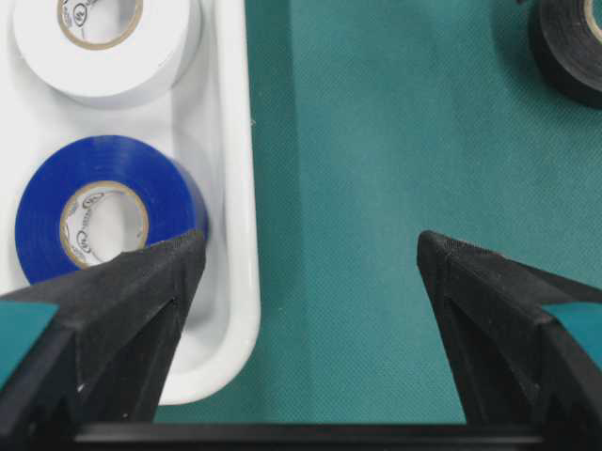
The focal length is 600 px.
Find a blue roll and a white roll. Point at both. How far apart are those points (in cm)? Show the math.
Blue roll: pixel (97, 164), depth ≈ 24.2 cm
White roll: pixel (109, 58), depth ≈ 24.5 cm
Gap in the image plane ≈ 4.4 cm
Depth gap = 24.5 - 24.2 = 0.3 cm
Total distance = sqrt(gap in the image plane^2 + depth gap^2) = sqrt(4.4^2 + 0.3^2) = 4.4 cm
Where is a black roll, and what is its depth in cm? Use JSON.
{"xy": [565, 32], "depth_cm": 22.6}
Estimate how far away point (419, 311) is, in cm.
23.9
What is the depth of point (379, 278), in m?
0.242
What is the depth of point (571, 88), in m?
0.232
